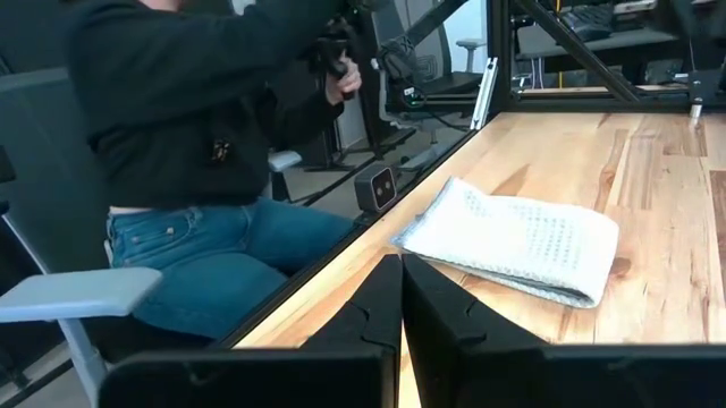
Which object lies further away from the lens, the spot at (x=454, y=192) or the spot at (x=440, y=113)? spot at (x=440, y=113)
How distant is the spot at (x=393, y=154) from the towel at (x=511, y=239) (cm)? 221.1
